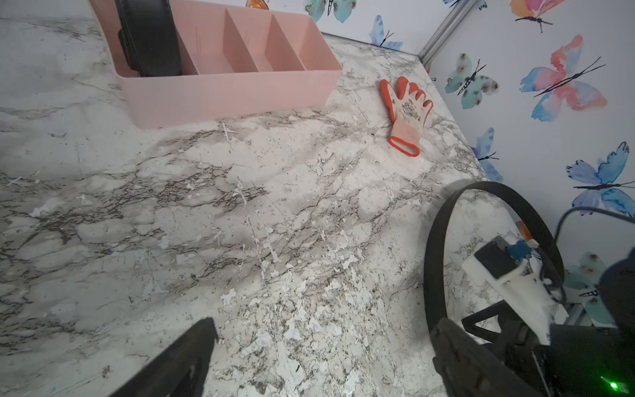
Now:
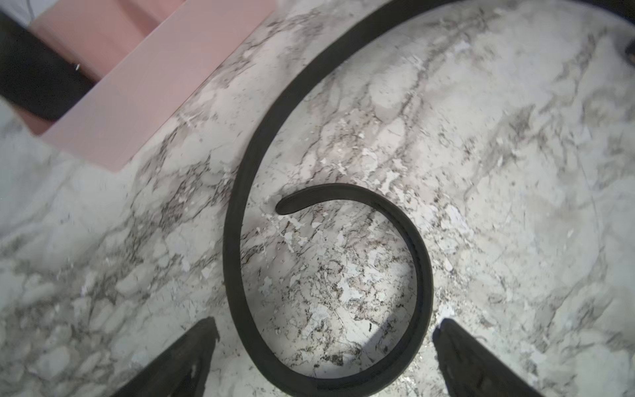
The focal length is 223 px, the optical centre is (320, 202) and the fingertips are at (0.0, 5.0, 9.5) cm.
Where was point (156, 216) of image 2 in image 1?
[158, 186]
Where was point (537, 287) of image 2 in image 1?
[412, 382]
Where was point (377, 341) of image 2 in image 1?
[298, 383]
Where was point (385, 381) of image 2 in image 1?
out of view
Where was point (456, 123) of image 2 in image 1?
[400, 246]
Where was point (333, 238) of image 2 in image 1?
[298, 282]
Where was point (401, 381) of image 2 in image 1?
out of view
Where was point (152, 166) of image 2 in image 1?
[177, 145]
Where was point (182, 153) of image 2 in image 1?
[209, 151]
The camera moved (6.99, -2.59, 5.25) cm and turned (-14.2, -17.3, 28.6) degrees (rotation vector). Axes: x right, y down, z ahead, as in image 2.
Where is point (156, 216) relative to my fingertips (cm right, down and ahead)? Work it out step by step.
In image 1: (158, 186)
Lens distortion: small
Corrected for the turn = (158, 186) rotated by (14.2, 17.3, -28.6) degrees = (239, 192)
Shift in x = 239 - 156 = 83 px
Pixels from centre = 239 - 320 = -81 px
Depth = (focal length * move right - pixels from centre * move ahead) / shift = (223 * 6.99 - (-81) * 5.25) / 83 = (1558.77 - (-425.25)) / 83 = 1984.02 / 83 = 23.9 cm
Right of the camera = (x - centre x) * depth / focal length = (156 - 320) * 23.9 / 223 = -17.6 cm
Down from the camera = (y - centre y) * depth / focal length = (216 - 202) * 23.9 / 223 = 1.5 cm
Offset = (right, down, depth) - fingertips = (-17.6, 1.5, 23.9) - (0.0, 5.0, 9.5) = (-17.6, -3.5, 14.4) cm
Between the fingers? no
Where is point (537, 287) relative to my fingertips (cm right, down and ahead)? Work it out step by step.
In image 1: (412, 382)
Lens distortion: small, but non-square pixels can throw off triangulation
Depth by eye ~ 20.1 cm
Right of the camera ~ 19.7 cm
Down from the camera ~ 7.2 cm
Offset = (right, down, depth) - fingertips = (19.7, 7.2, 20.1) - (0.0, 5.0, 9.5) = (19.7, 2.2, 10.6) cm
Between the fingers? no
